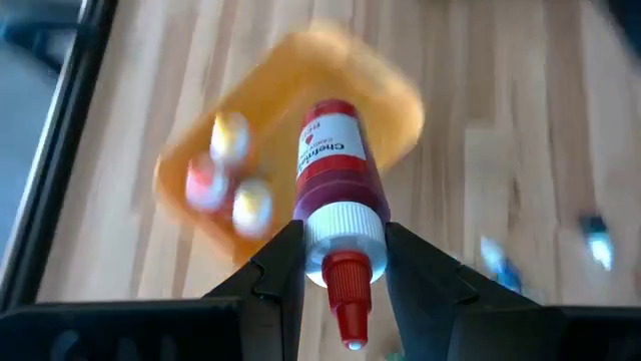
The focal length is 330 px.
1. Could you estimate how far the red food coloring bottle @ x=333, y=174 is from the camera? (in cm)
11.2 cm
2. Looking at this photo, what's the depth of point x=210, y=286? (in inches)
12.1 in
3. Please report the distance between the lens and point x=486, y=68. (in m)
0.356 m
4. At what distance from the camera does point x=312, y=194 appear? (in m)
0.110 m
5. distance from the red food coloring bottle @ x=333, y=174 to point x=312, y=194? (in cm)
1.0 cm
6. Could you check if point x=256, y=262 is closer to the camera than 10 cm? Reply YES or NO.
YES
